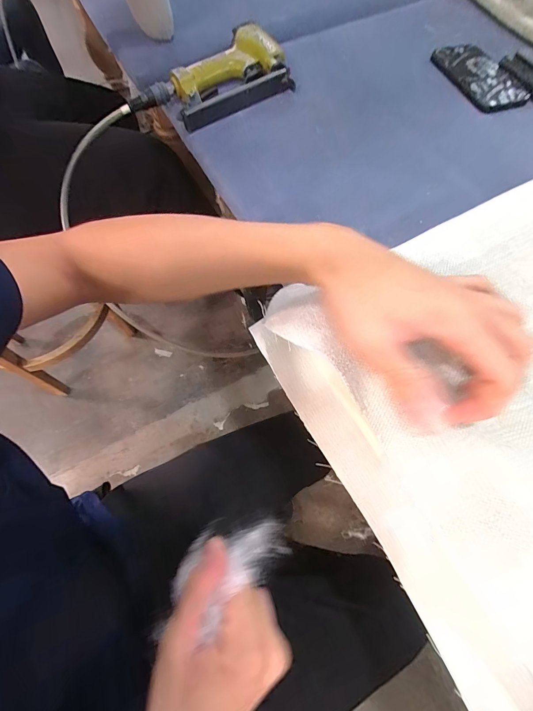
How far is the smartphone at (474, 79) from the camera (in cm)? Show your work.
Opposite edges: (446, 46), (512, 109)
True span parallel to the image plane ≈ 13.6 cm
Span in the image = √((512 − 446)² + (109 − 46)²) = 91 px
Focal length ≈ 330 px
Depth = focal length × true span / span in the image = 330 × 13.6 / 91 = 49.3 cm
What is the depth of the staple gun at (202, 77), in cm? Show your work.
Opposite edges: (131, 111), (281, 48)
True span parallel to the image plane ≈ 23.4 cm
Span in the image = √((281 − 131)² + (111 − 48)²) = 163 px
Depth = focal length × true span / span in the image = 330 × 23.4 / 163 = 47.4 cm
